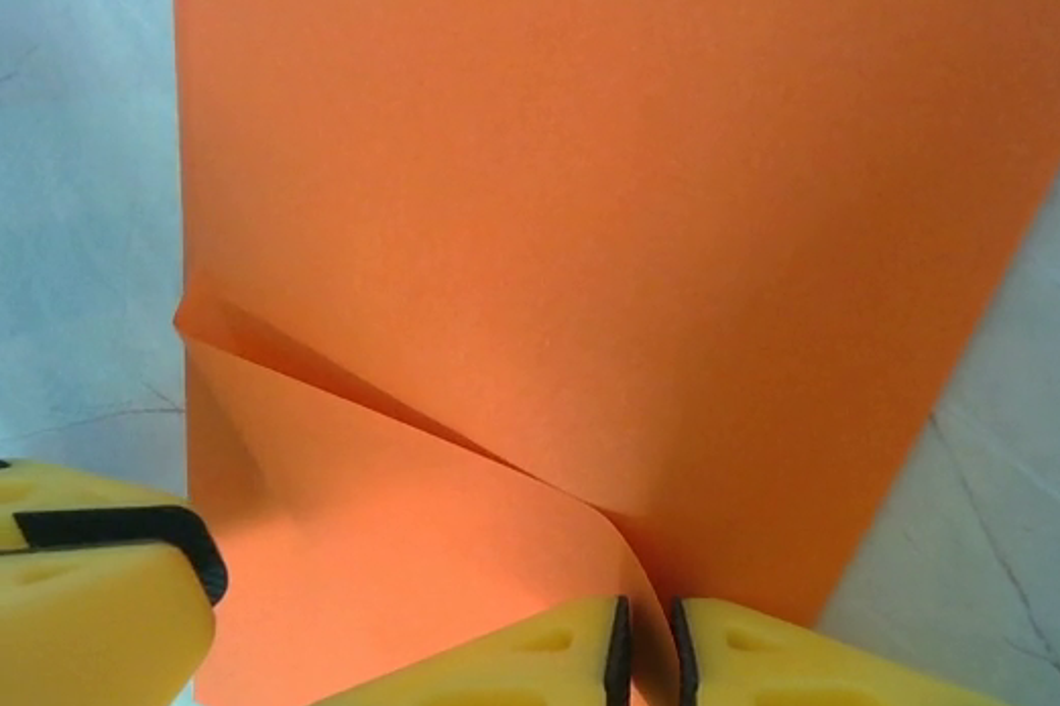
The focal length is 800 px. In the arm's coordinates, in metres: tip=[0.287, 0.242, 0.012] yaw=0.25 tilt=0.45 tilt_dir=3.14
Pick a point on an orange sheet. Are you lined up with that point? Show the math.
Orange sheet: pixel (617, 171)
Where the gripper would land: (654, 631)
Error right in the image ≈ -0.003 m
Error up in the image ≈ 0.053 m
Image right, in the arm's axes = (cos(yaw), sin(yaw)) = (cos(0.25), sin(0.25)) = (0.969, 0.247)
Image up, in the arm's axes = (-sin(yaw), cos(yaw)) = (-0.247, 0.969)
Move = error right × image right + error up × image up = -0.003 × (0.969, 0.247) + 0.053 × (-0.247, 0.969) = (-0.016, 0.051) m
New position = tip + move = (0.287, 0.242) + (-0.016, 0.051) = (0.271, 0.293) m
Length of the move = √((-0.016)² + 0.051²) = 0.053 m
Lined up (within 0.02 m)? 0.053 ≥ 0.02, so no
